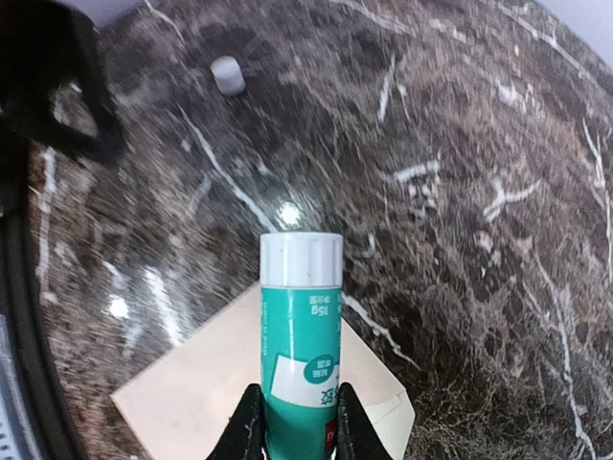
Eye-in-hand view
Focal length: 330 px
Report the depth value at the spot at pixel <401, 89>. (in meters) Leave out the unit.
Answer:
0.255
Report the depth value at the spot at pixel <25, 216>. (in meters) Leave out the unit.
Answer:
0.245
Report the depth value at the spot at pixel <511, 158>. (in meters) Leave out the unit.
Answer:
0.225
Report the depth value at the spot at pixel <562, 91>. (in meters) Leave out the unit.
Answer:
0.249
Report the depth value at the spot at pixel <145, 240>. (in meters) Leave out the unit.
Answer:
0.225
Report the depth value at the spot at pixel <410, 241>. (in meters) Leave out the unit.
Answer:
0.209
What depth would a depth sensor at the camera report for the spot at pixel <107, 316>? (in meters) Leave out the unit.
Answer:
0.207
